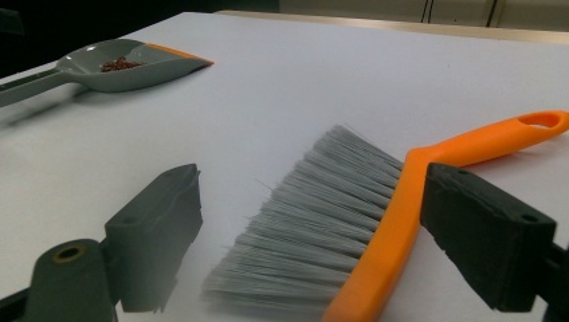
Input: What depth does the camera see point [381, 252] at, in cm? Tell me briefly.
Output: I'd say 13.5 centimetres.
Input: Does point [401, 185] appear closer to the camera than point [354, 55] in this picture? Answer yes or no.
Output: Yes.
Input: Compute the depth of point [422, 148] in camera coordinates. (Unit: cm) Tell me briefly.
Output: Maybe 18.4 centimetres.
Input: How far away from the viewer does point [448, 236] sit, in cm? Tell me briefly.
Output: Estimated at 7.9 centimetres.
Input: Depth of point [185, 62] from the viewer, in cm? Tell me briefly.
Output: Around 35.4 centimetres.
